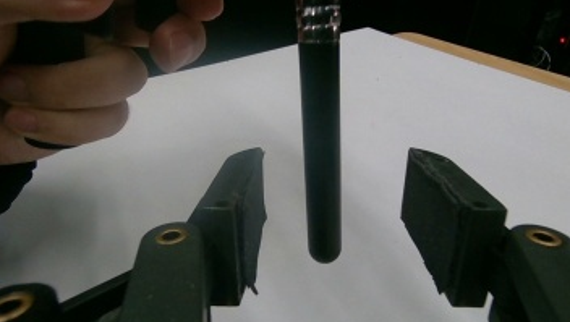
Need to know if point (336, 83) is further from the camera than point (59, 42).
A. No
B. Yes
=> A
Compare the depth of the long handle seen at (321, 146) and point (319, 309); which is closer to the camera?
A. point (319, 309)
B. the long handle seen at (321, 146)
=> B
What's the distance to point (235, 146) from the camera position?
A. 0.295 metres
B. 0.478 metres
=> A
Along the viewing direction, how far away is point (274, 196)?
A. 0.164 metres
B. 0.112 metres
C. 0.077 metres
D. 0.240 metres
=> D
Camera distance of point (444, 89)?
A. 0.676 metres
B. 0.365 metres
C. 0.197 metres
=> B
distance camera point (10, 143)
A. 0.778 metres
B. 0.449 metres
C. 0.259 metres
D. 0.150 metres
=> D
